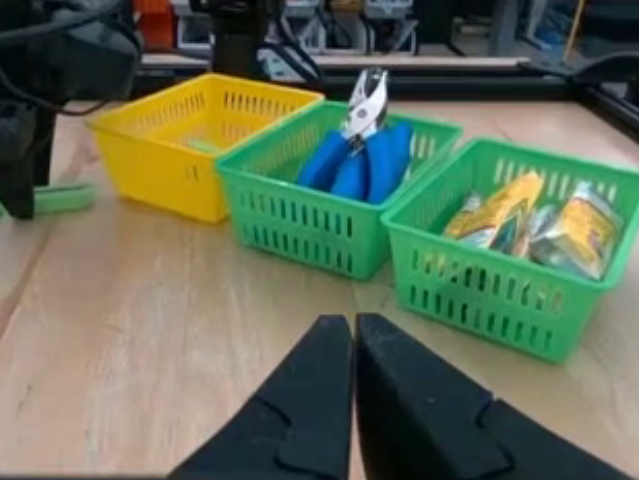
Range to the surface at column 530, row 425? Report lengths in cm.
7.0 centimetres.

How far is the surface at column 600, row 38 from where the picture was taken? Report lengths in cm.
273.6 centimetres.

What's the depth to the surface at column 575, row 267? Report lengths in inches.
13.3 inches.

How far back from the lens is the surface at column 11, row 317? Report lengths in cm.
34.8 centimetres.

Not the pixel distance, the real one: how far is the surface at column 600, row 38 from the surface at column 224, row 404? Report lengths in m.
2.845 metres.

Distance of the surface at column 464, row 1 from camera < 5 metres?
Yes.

